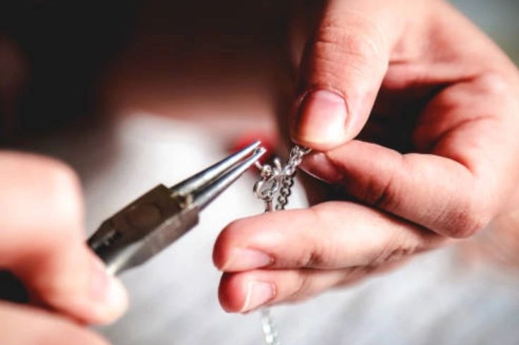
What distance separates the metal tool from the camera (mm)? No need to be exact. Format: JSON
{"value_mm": 235}
